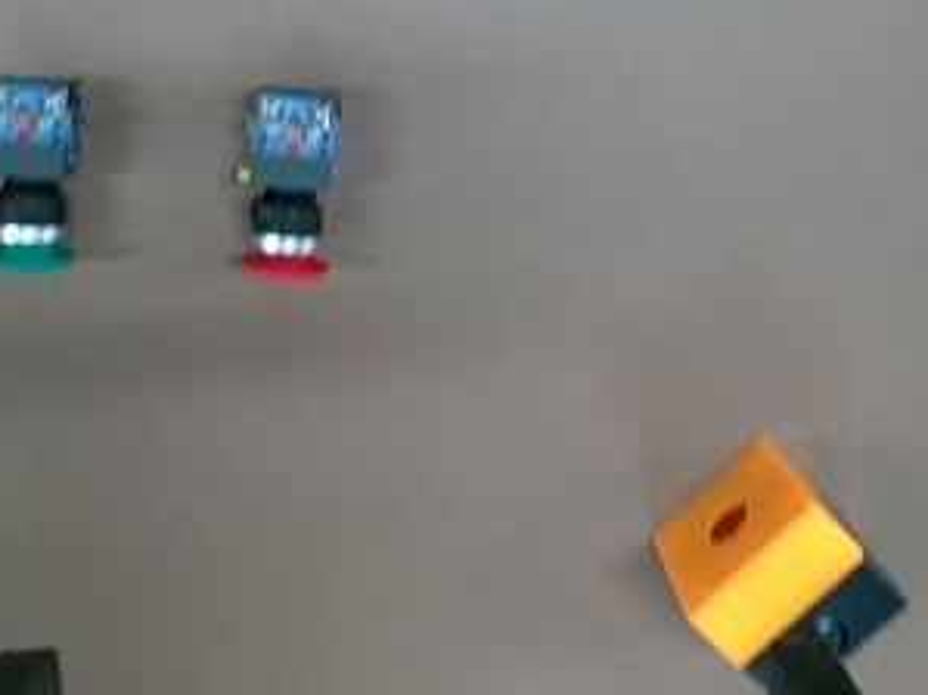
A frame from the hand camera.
Would a ruler show the orange block near (755, 547) as wider than 95 mm? Return JSON.
=> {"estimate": false}
So how far away from us is the orange block near (755, 547) in this picture? [mm] Return JSON.
=> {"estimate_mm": 497}
